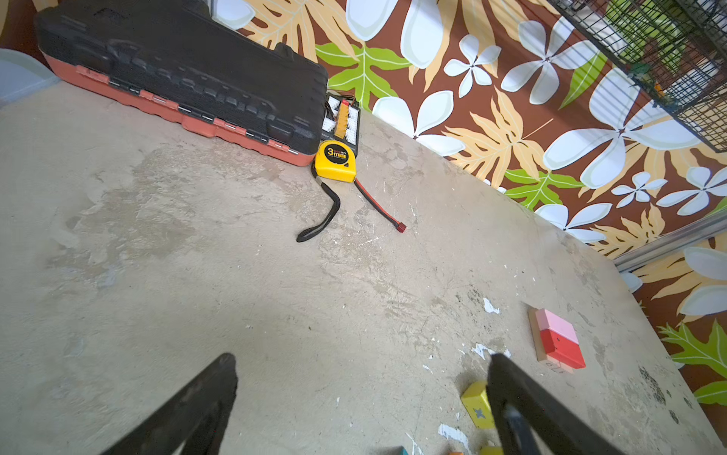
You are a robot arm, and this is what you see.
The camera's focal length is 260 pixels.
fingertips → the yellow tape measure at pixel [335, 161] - 29.0 centimetres
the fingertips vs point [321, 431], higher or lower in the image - higher
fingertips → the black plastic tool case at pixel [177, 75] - 31.2 centimetres
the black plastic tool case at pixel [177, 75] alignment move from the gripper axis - left by 18.2 centimetres, up by 9.9 centimetres
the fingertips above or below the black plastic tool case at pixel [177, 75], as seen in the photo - below
